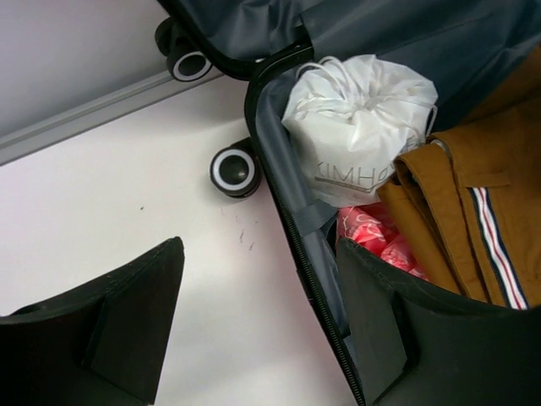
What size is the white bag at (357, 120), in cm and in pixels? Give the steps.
Actual span ~ 14.4 cm
Edges: (330, 204), (377, 59)
Span in the image = sqrt((377 - 330)**2 + (204 - 59)**2) = 152 px
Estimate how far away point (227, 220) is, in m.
0.404
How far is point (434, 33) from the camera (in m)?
0.345
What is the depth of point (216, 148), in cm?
42.8
